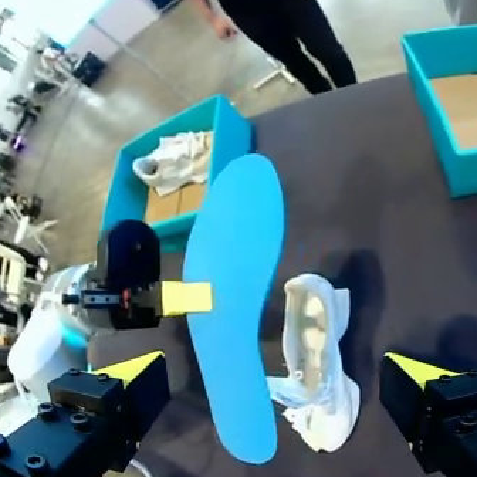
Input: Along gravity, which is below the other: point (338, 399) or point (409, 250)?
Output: Point (409, 250) is lower.
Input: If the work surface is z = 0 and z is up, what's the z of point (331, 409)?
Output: Its height is 6.9 cm.
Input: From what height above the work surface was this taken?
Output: The camera is at 50.0 cm.
